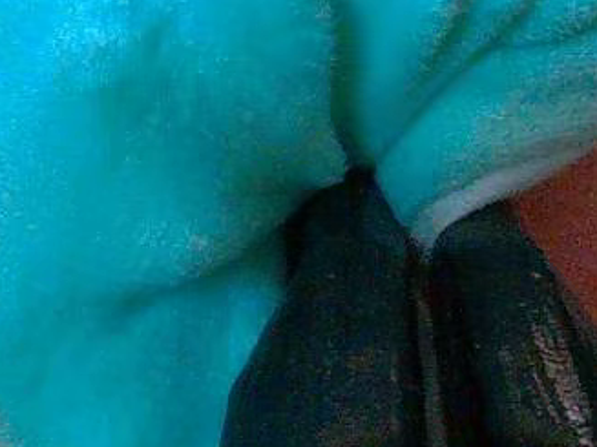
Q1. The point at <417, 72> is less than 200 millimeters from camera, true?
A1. Yes.

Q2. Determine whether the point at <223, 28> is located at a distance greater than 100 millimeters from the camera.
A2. No.

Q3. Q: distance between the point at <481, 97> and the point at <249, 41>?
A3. Straight line: 26 millimeters.

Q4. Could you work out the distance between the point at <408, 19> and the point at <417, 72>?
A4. 6 millimeters or so.

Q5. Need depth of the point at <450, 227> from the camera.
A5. The point at <450, 227> sits about 83 millimeters away.

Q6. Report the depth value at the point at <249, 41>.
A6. Roughly 71 millimeters from the viewpoint.

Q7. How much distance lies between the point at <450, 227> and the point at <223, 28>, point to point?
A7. Roughly 33 millimeters in a straight line.

